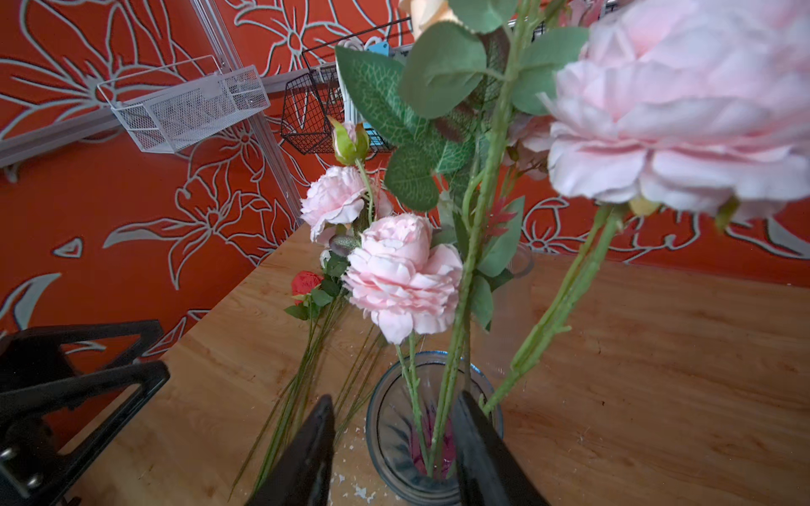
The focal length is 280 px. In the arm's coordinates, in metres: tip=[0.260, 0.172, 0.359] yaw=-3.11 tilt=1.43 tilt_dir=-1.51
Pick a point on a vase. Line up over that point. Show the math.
Vase: pixel (392, 436)
Where the gripper would land: below the picture
Offset right in the picture ≈ -0.036 m
Offset up in the picture ≈ 0.053 m
Picture right, in the arm's axes = (cos(yaw), sin(yaw)) = (cos(-3.11), sin(-3.11)) = (-1.000, -0.032)
Picture up, in the arm's axes = (-sin(yaw), cos(yaw)) = (0.032, -1.000)
Move = offset right * picture right + offset up * picture up = -0.036 * (-1.000, -0.032) + 0.053 * (0.032, -1.000) = (0.038, -0.052) m
New position = tip + move = (0.260, 0.172) + (0.038, -0.052) = (0.298, 0.120) m
Length of the move = sqrt(0.038^2 + (-0.052)^2) = 0.064 m
Lined up before the move (within 0.02 m)? 0.064 >= 0.02, so no
